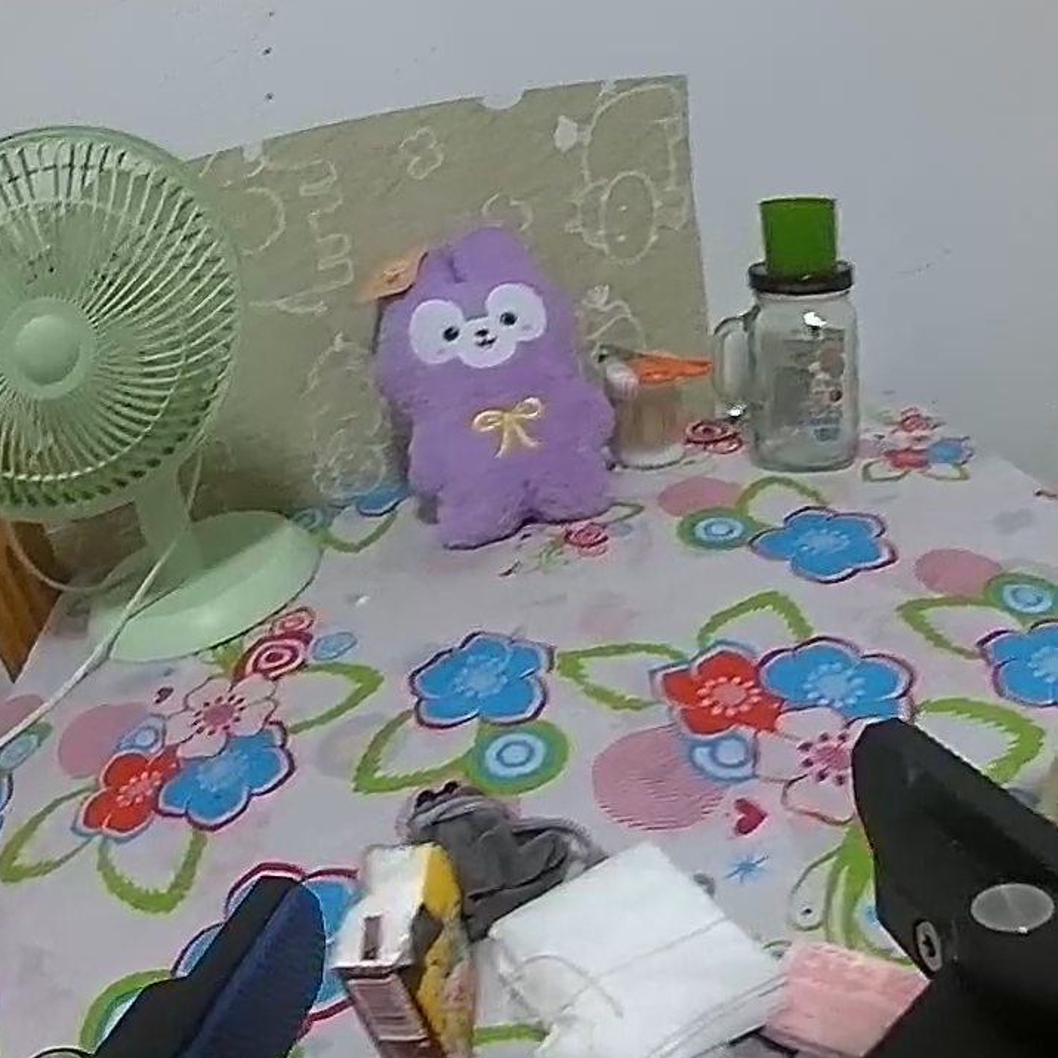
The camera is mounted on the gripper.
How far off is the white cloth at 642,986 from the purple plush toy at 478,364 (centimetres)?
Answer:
About 42.3 cm apart.
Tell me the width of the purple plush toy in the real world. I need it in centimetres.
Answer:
About 12.4 cm, judging by the image.
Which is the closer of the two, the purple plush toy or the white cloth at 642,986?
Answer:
The white cloth is nearer.
